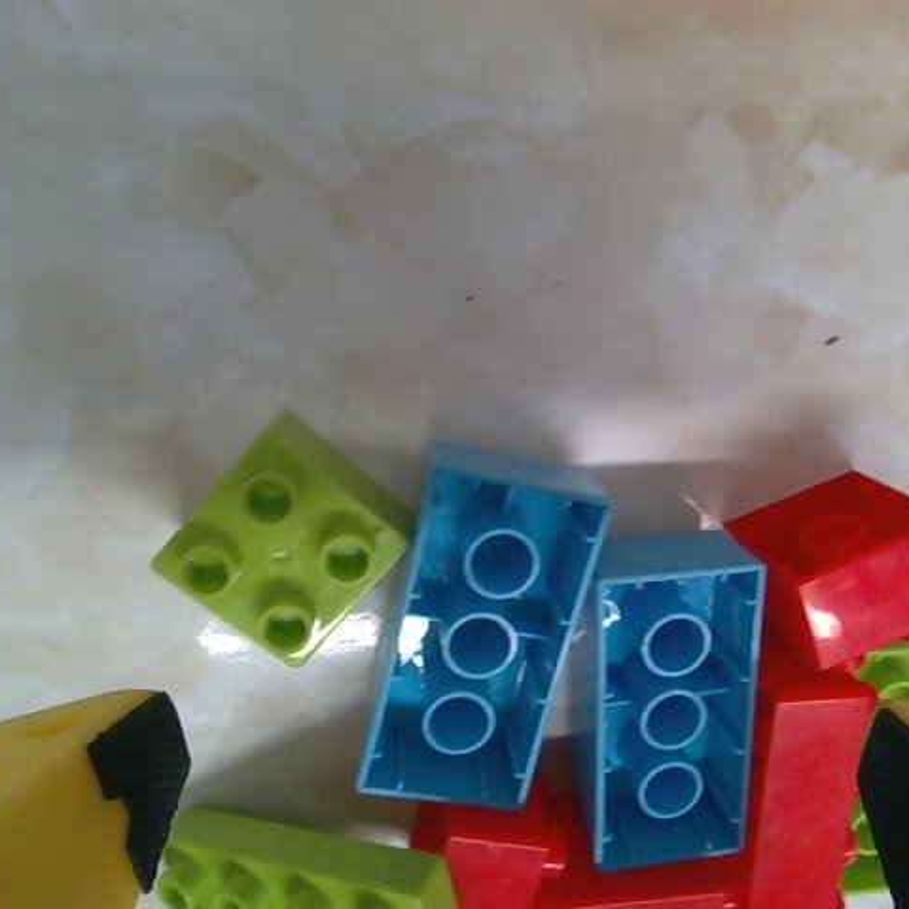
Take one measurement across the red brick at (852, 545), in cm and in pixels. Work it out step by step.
Actual span ≈ 3.5 cm
Edges: (822, 484), (899, 639)
Span in the image = √((899 - 822)² + (639 - 484)²) = 173 px
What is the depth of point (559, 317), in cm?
14.2
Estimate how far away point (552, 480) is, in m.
0.131
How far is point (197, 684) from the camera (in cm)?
15.1
